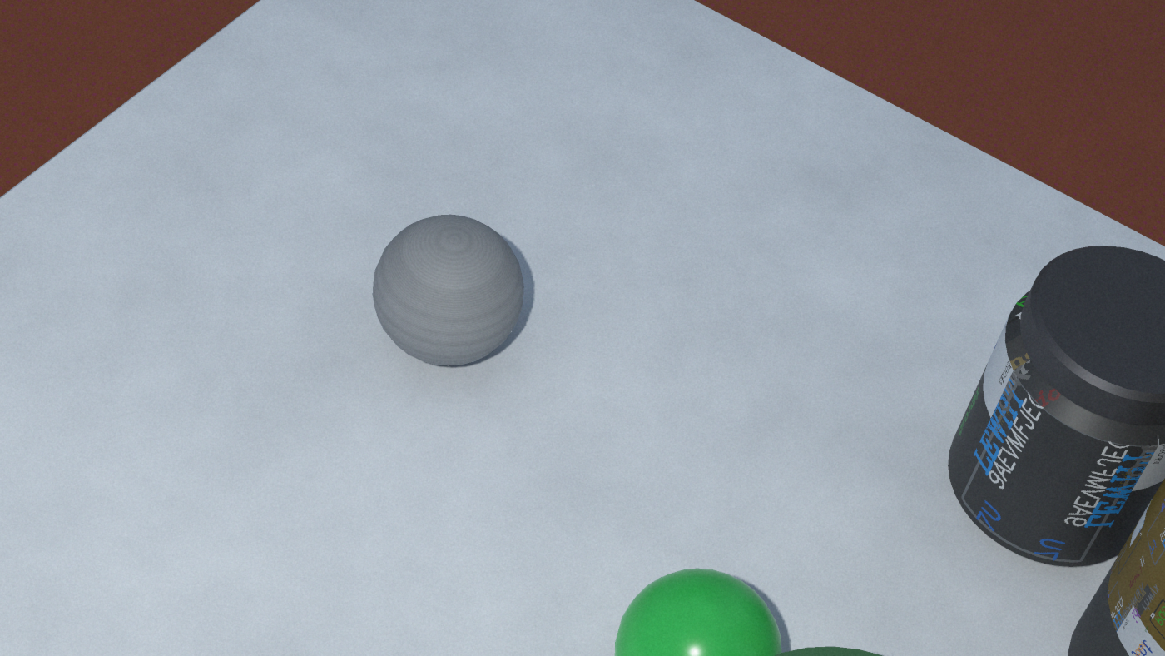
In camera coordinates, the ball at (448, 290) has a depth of 64.3 centimeters.
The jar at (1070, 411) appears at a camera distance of 60.2 centimeters.
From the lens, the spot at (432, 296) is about 64.4 centimeters away.
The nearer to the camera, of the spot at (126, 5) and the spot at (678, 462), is the spot at (678, 462).
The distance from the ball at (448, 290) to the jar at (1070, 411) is 20.4 centimeters.
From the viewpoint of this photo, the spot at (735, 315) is 71.4 centimeters away.
